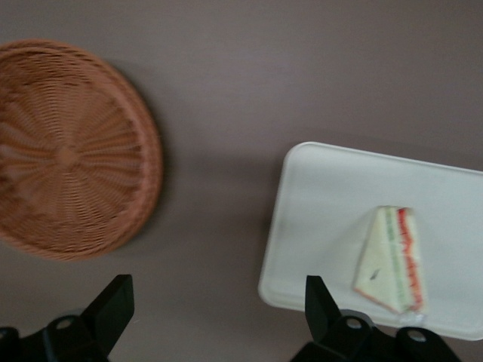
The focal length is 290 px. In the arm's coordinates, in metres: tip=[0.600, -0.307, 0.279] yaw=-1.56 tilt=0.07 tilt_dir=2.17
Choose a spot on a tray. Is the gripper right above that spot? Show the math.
Tray: at (324, 196)
Where the gripper would land: (245, 181)
Error right in the image ≈ 0.117 m
Error up in the image ≈ -0.022 m
Image right, in the arm's axes = (cos(yaw), sin(yaw)) = (cos(-1.56), sin(-1.56)) = (0.011, -1.000)
Image up, in the arm's axes = (-sin(yaw), cos(yaw)) = (1.000, 0.011)
Move = error right * image right + error up * image up = 0.117 * (0.011, -1.000) + (-0.022) * (1.000, 0.011) = (-0.021, -0.117) m
Goal = tip + move = (0.600, -0.307) + (-0.021, -0.117) = (0.579, -0.424) m
Distance to move = sqrt((-0.021)^2 + (-0.117)^2) = 0.119 m
Lined up (within 0.02 m)? 0.119 >= 0.02, so no
